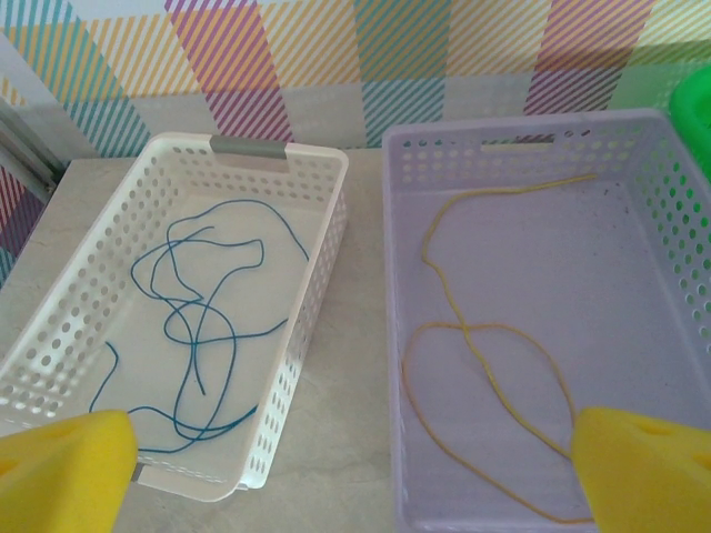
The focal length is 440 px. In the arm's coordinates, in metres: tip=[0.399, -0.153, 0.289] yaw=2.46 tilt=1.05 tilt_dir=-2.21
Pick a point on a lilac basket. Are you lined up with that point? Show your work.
Lilac basket: at (596, 265)
Going straight down, the gripper lands at: (378, 523)
Error right in the image ≈ 0.209 m
Error up in the image ≈ 0.201 m
Image right, in the arm's axes = (cos(yaw), sin(yaw)) = (cos(2.46), sin(2.46)) = (-0.777, 0.630)
Image up, in the arm's axes = (-sin(yaw), cos(yaw)) = (-0.630, -0.777)
Move = error right × image right + error up × image up = 0.209 × (-0.777, 0.630) + 0.201 × (-0.630, -0.777) = (-0.289, -0.025) m
Target = tip + move = (0.399, -0.153) + (-0.289, -0.025) = (0.110, -0.178) m
Length of the move = √((-0.289)² + (-0.025)²) = 0.290 m
Lined up (within 0.02 m)? 0.290 ≥ 0.02, so no
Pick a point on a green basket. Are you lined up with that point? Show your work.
Green basket: at (690, 106)
Going straight down, the gripper lands at: (378, 523)
Error right in the image ≈ 0.278 m
Error up in the image ≈ 0.294 m
Image right, in the arm's axes = (cos(yaw), sin(yaw)) = (cos(2.46), sin(2.46)) = (-0.777, 0.630)
Image up, in the arm's axes = (-sin(yaw), cos(yaw)) = (-0.630, -0.777)
Move = error right × image right + error up × image up = 0.278 × (-0.777, 0.630) + 0.294 × (-0.630, -0.777) = (-0.401, -0.053) m
Target = tip + move = (0.399, -0.153) + (-0.401, -0.053) = (-0.002, -0.206) m
Length of the move = √((-0.401)² + (-0.053)²) = 0.404 m
Lined up (within 0.02 m)? 0.404 ≥ 0.02, so no
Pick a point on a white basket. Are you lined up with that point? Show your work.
White basket: at (58, 363)
Going straight down, the gripper lands at: (378, 523)
Error right in the image ≈ -0.263 m
Error up in the image ≈ 0.115 m
Image right, in the arm's axes = (cos(yaw), sin(yaw)) = (cos(2.46), sin(2.46)) = (-0.777, 0.630)
Image up, in the arm's axes = (-sin(yaw), cos(yaw)) = (-0.630, -0.777)
Move = error right × image right + error up × image up = -0.263 × (-0.777, 0.630) + 0.115 × (-0.630, -0.777) = (0.132, -0.255) m
Target = tip + move = (0.399, -0.153) + (0.132, -0.255) = (0.531, -0.408) m
Length of the move = √(0.132² + (-0.255)²) = 0.287 m
Lined up (within 0.02 m)? 0.287 ≥ 0.02, so no
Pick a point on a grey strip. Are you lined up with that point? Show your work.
Grey strip: at (220, 143)
Going straight down, the gripper lands at: (378, 523)
Error right in the image ≈ -0.140 m
Error up in the image ≈ 0.317 m
Image right, in the arm's axes = (cos(yaw), sin(yaw)) = (cos(2.46), sin(2.46)) = (-0.777, 0.630)
Image up, in the arm's axes = (-sin(yaw), cos(yaw)) = (-0.630, -0.777)
Move = error right × image right + error up × image up = -0.140 × (-0.777, 0.630) + 0.317 × (-0.630, -0.777) = (-0.091, -0.335) m
Target = tip + move = (0.399, -0.153) + (-0.091, -0.335) = (0.308, -0.488) m
Length of the move = √((-0.091)² + (-0.335)²) = 0.347 m
Lined up (within 0.02 m)? 0.347 ≥ 0.02, so no
